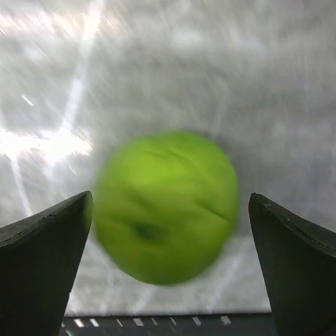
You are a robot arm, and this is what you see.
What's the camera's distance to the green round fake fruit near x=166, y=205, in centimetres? Roughly 13.3 centimetres from the viewpoint.
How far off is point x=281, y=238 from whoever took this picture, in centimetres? 10.2 centimetres or so.
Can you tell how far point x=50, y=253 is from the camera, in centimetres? I'd say 10.6 centimetres.
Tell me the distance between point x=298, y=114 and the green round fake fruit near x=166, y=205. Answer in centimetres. Roughly 8.6 centimetres.
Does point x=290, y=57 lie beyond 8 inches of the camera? no
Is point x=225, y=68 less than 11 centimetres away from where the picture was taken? no
